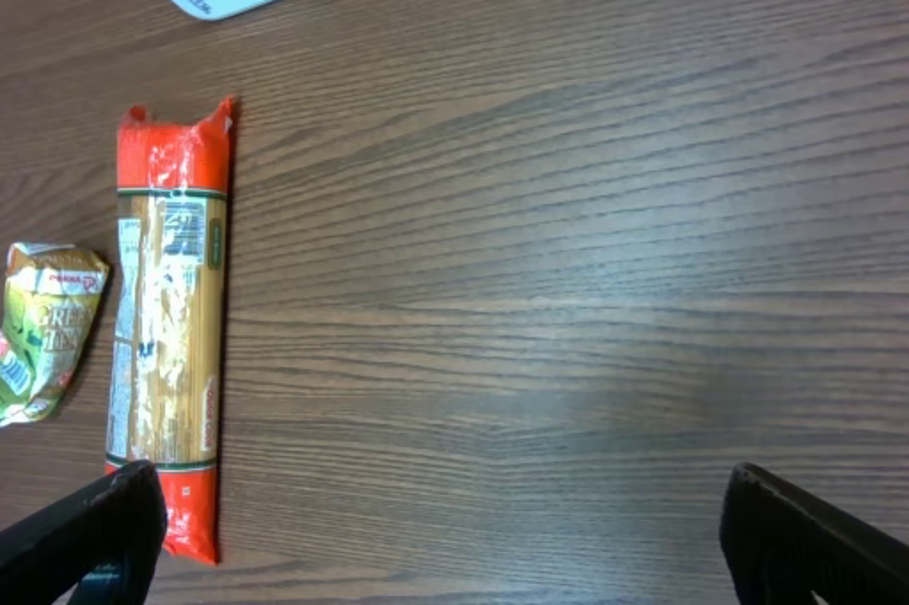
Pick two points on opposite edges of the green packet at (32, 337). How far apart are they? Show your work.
Physical size ≈ 14.3 cm
Edge pixels: (2, 426), (65, 245)
Size in pixels = sqrt((65 - 2)^2 + (426 - 245)^2) = 192 px
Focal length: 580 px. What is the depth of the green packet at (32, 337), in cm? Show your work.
Depth = focal length * physical size / size in pixels = 580 * 14.3 / 192 = 43.2 cm
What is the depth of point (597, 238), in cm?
32.0
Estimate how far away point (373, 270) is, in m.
0.365
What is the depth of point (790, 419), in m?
0.286
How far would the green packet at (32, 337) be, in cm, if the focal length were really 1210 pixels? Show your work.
Depth = focal length * physical size / size in pixels = 1210 * 14.3 / 192 = 90.1 cm
